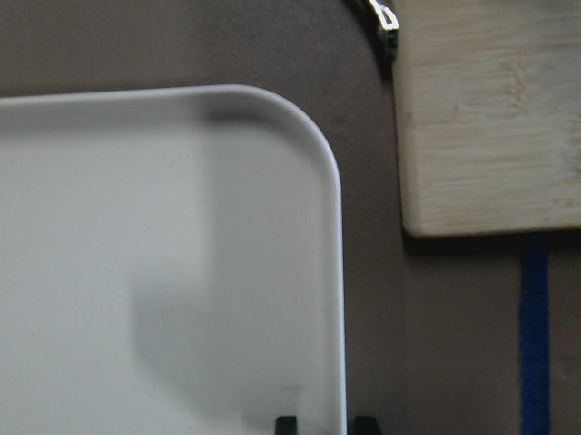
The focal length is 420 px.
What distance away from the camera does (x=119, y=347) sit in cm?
15.3

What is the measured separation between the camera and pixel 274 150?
146 mm

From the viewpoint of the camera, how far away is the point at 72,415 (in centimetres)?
15.5

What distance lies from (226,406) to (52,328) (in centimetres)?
7.0

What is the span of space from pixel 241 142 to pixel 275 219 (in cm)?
3.0

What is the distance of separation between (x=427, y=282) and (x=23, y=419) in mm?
157

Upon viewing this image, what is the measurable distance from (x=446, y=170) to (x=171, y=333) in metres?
0.109

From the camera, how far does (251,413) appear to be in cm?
15.1

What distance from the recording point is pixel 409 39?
125 mm

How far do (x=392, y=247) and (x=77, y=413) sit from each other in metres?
0.130

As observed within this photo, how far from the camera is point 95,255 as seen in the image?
15.2 centimetres

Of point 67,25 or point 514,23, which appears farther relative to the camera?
point 67,25

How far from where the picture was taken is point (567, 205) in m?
0.125

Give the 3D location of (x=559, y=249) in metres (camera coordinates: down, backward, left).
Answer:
(0.011, -0.141, -0.090)

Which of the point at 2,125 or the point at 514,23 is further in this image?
the point at 2,125

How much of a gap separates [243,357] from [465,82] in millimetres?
116

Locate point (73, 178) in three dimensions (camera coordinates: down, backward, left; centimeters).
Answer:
(-1.3, -15.1, 7.9)

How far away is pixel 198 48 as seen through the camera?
0.145 meters

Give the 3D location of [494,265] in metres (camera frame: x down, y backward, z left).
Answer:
(0.017, -0.143, -0.069)

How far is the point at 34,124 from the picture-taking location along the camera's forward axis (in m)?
0.150
